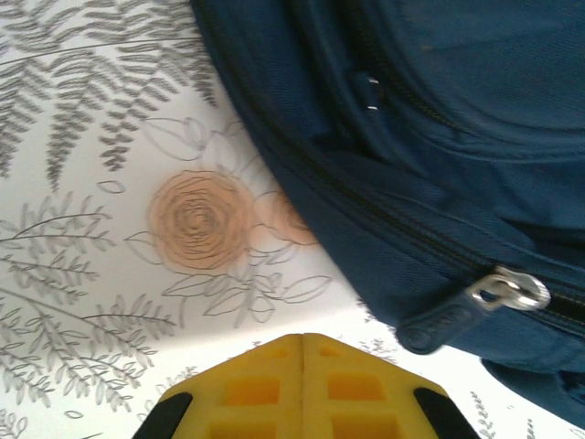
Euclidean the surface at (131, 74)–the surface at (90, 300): 8.8 cm
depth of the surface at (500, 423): 14.6 cm
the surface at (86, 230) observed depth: 13.3 cm
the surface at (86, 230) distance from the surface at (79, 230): 0.3 cm
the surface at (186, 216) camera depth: 13.7 cm
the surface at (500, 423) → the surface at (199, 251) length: 14.2 cm
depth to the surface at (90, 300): 13.1 cm
